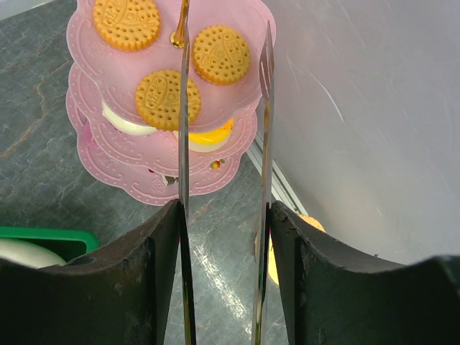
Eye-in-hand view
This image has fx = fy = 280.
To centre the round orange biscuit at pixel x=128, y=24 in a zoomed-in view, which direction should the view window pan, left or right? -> left
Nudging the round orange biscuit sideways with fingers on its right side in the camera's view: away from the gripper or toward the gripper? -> away from the gripper
